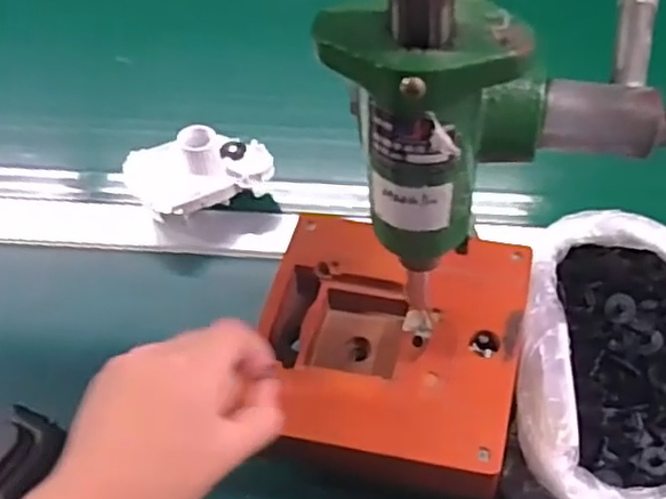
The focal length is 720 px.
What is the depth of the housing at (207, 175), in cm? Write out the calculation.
Edges: (124, 185), (268, 150)
Physical span ~ 10.9 cm
Span in pixels = sqrt((268 - 124)**2 + (185 - 150)**2) = 148 px
Distance = focal length * physical span / span in pixels = 720 * 10.9 / 148 = 53.0 cm
